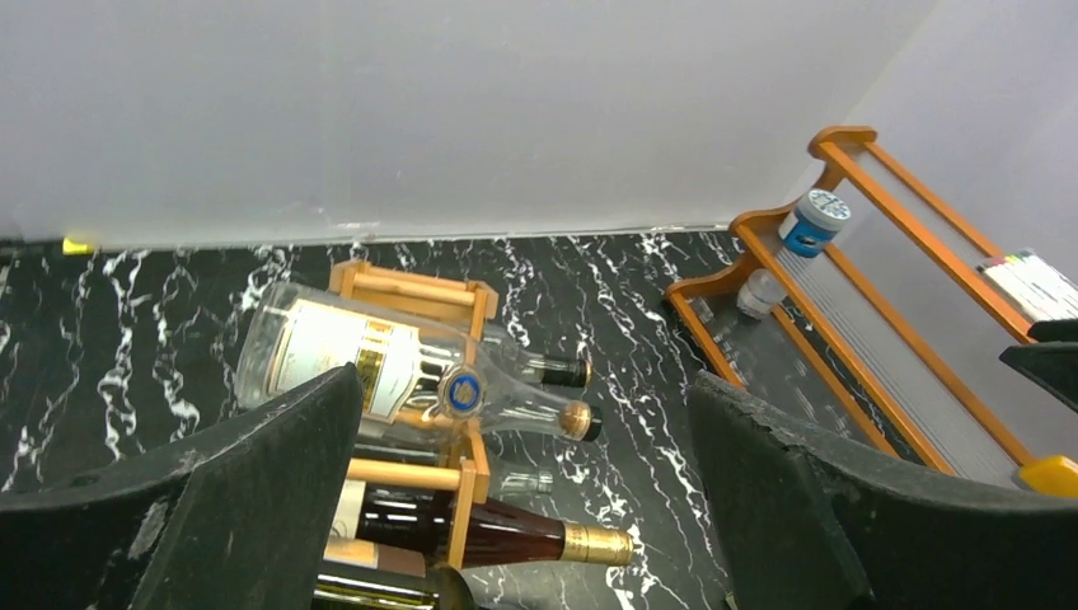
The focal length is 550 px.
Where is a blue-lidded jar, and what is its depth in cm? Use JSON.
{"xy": [810, 228], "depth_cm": 72.0}
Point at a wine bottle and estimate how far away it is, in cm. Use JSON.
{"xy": [436, 380], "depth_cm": 35.7}
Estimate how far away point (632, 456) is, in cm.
66.0
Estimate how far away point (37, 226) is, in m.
0.635
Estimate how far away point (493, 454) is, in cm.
61.5
